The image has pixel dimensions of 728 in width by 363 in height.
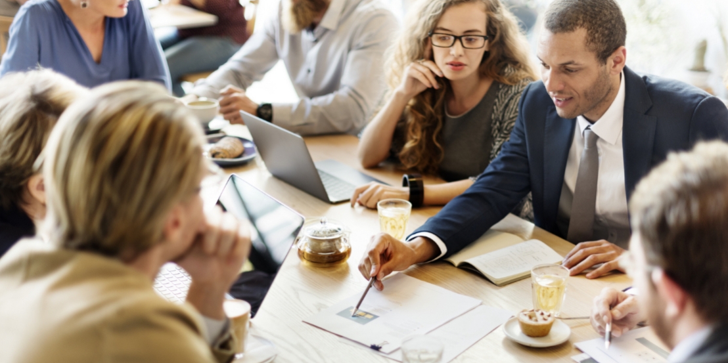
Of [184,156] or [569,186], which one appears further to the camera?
[569,186]

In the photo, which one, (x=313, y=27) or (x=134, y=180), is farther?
(x=313, y=27)

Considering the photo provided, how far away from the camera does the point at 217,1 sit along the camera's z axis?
4025 millimetres

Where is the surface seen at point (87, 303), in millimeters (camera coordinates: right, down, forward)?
(-294, 130, 715)

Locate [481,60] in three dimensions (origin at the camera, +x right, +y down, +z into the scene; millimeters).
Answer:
(405, -417, 2310)

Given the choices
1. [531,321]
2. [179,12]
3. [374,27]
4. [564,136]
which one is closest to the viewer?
[531,321]

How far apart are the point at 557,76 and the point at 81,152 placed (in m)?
1.35

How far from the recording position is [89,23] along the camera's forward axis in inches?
103

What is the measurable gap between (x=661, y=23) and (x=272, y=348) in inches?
160

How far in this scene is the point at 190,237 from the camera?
2.96 feet

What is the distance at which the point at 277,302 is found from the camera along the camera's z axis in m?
1.42

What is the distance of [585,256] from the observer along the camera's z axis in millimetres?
1563

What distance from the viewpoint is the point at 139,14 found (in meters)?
2.76

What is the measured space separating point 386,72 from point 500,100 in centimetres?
55

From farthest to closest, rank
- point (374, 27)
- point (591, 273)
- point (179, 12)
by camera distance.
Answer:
point (179, 12) > point (374, 27) > point (591, 273)

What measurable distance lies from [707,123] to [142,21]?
215 centimetres

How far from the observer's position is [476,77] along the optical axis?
91.9 inches

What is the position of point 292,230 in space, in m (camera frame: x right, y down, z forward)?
(-0.14, 0.10, 1.32)

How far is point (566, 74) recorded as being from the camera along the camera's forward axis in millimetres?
1774

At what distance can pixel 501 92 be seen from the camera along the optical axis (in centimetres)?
230

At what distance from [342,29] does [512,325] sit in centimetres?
185

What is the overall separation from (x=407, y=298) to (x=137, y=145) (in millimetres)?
824

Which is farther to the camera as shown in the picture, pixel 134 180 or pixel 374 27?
pixel 374 27
